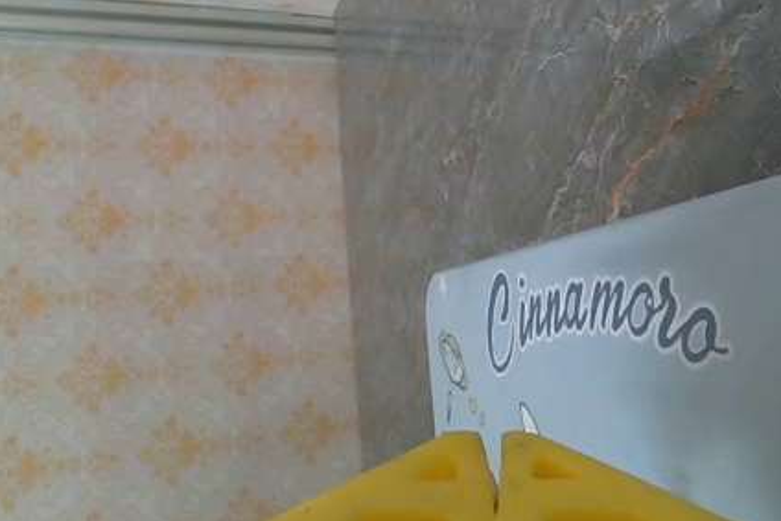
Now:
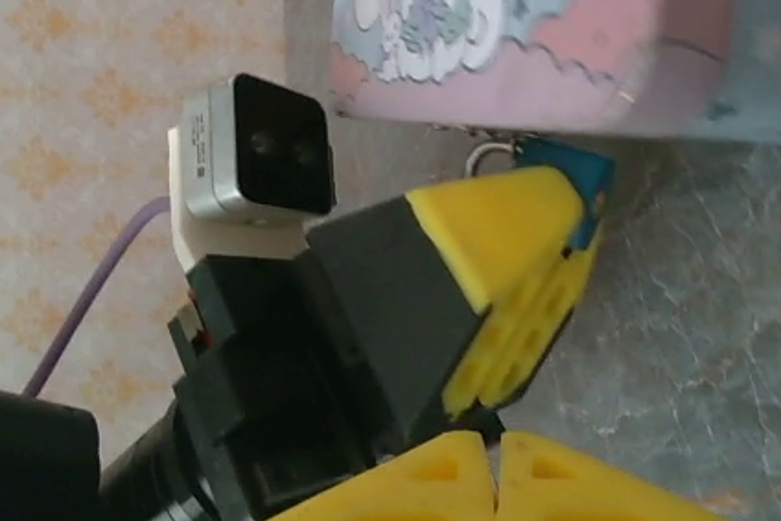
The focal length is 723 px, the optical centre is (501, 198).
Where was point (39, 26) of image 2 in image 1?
[93, 225]
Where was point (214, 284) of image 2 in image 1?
moved
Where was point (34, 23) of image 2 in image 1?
[87, 222]
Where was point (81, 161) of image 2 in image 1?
[139, 364]
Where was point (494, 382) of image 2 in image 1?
out of view
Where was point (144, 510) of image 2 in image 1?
out of view
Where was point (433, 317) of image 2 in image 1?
out of view
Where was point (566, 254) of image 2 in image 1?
out of view
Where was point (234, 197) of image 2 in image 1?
out of view
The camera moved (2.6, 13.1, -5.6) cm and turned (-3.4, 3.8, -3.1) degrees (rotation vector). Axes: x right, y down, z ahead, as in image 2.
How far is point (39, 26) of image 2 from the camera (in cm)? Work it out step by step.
Same point in image 1: (93, 225)
Lens distortion: small
With the camera's turn undone = (93, 225) rotated by (3.4, -3.8, 3.1) degrees = (27, 158)
Shift in y = 158 - 26 = 132 px
Pixels from centre = 158 - 198 = -40 px
Depth = (focal length * move down - pixels from centre * move ahead) / shift = (723 * 13.1 - (-40) * (-5.6)) / 132 = (9471.3 - 224) / 132 = 9247.3 / 132 = 70.1 cm
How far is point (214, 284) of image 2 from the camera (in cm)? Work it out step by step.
Same point in image 1: it moved, so can't triangulate
Depth ~ 17.8 cm
